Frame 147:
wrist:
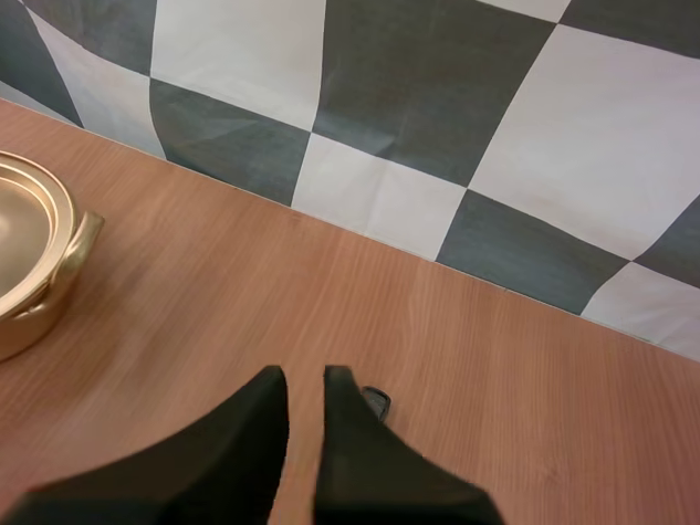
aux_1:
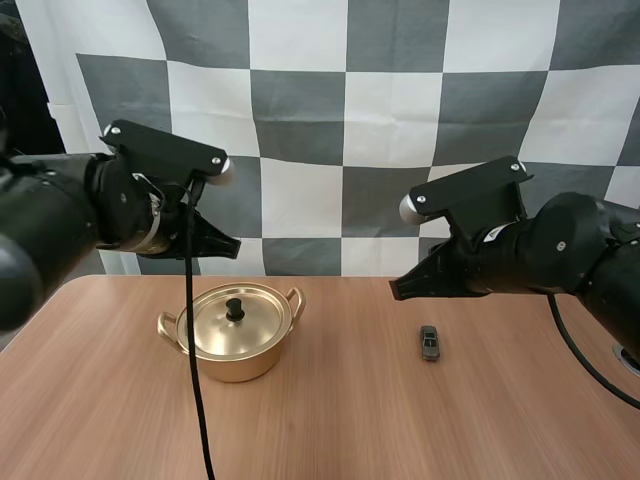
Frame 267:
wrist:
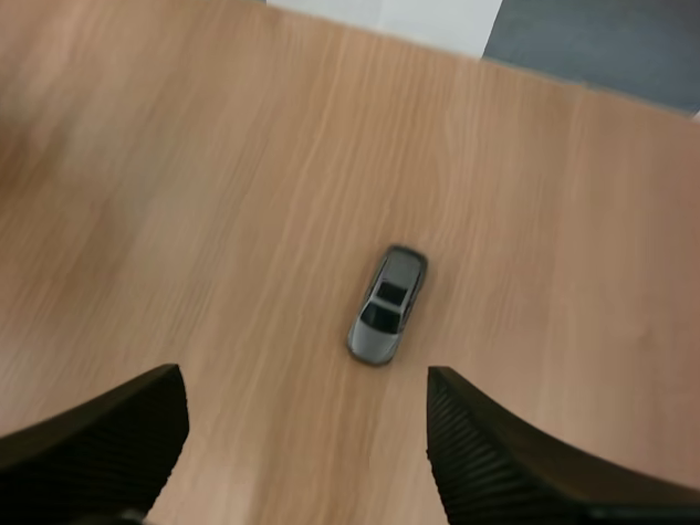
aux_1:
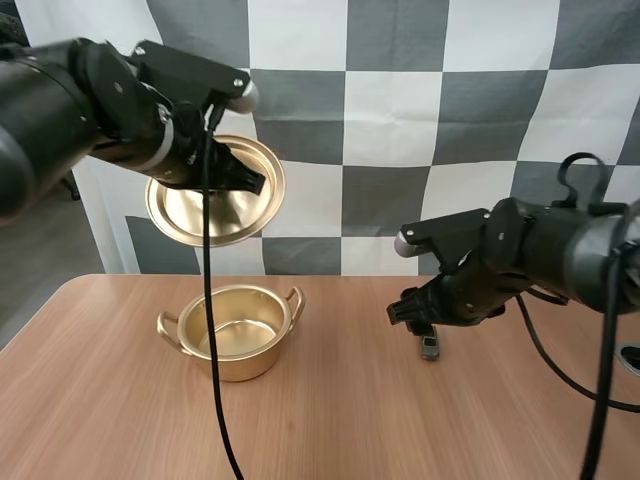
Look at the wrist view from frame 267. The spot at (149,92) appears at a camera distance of 27.2 centimetres.
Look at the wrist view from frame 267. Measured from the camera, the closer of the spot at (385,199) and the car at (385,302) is the car at (385,302).
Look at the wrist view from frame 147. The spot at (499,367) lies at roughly 37.1 centimetres from the camera.
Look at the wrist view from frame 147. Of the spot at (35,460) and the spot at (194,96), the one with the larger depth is the spot at (194,96).
